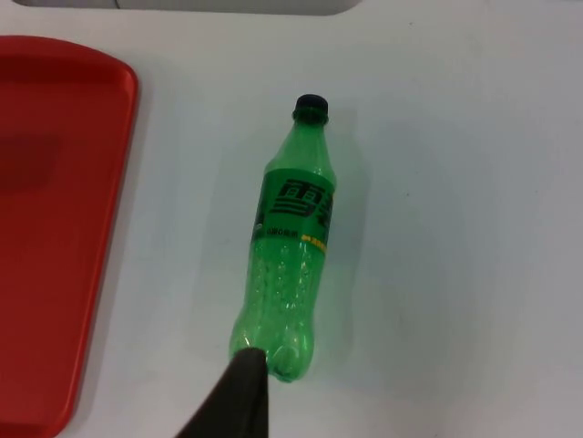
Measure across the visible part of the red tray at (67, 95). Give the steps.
True size ~ 34.9 cm
Edge pixels: (68, 43), (68, 419)
Size in the image = 419 - 43 = 376 px
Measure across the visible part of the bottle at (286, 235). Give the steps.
True size ~ 5.8 cm
Edge pixels: (253, 229), (326, 243)
Size in the image = sqrt((326 - 253)**2 + (243 - 229)**2) = 74 px
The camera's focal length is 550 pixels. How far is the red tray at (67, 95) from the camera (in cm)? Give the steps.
Depth = focal length * true size / size in the image = 550 * 34.9 / 376 = 51.1 cm
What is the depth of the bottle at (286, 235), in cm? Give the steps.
Depth = focal length * true size / size in the image = 550 * 5.8 / 74 = 43.1 cm
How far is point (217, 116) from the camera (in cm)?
53.4
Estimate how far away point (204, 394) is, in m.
0.435
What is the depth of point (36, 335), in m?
0.460
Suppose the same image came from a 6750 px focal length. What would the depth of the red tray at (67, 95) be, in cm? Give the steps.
Depth = focal length * true size / size in the image = 6750 * 34.9 / 376 = 626.5 cm
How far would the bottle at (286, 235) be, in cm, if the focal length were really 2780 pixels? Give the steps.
Depth = focal length * true size / size in the image = 2780 * 5.8 / 74 = 217.9 cm
